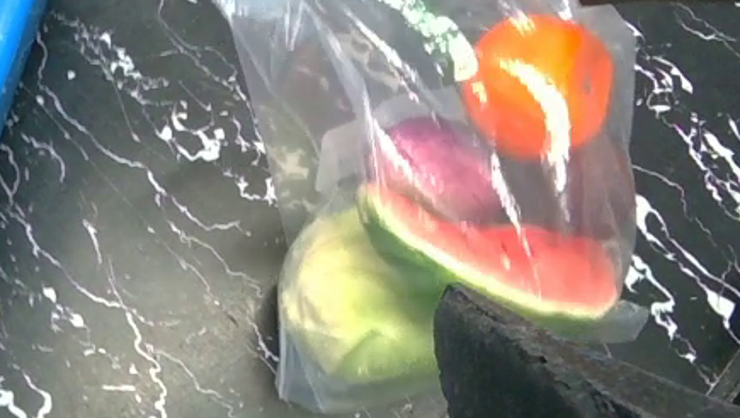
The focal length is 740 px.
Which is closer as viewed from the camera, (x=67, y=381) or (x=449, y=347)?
(x=449, y=347)

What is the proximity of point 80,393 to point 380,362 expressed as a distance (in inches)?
6.52

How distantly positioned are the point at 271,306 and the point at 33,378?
0.140 m

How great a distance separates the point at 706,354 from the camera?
0.504 metres

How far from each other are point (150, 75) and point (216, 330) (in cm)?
17.4

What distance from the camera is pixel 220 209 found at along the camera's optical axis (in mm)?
443

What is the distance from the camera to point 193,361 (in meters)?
0.404

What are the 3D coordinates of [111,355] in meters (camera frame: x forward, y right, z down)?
(0.391, -0.143, 0.082)

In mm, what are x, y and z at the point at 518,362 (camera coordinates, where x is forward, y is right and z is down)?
(111, 20, 22)

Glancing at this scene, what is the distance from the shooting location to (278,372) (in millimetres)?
408

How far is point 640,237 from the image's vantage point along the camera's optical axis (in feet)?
1.721

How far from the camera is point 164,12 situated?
48.5 cm

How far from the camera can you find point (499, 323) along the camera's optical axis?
4.78 inches

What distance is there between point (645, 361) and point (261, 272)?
24.1 centimetres

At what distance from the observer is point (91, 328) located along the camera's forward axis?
1.287 ft

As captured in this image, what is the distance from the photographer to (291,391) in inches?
15.63

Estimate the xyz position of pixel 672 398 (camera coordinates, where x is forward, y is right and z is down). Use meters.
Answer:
(0.095, 0.035, 0.022)

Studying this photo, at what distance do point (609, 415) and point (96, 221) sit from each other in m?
0.378

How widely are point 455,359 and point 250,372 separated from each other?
29.2 centimetres
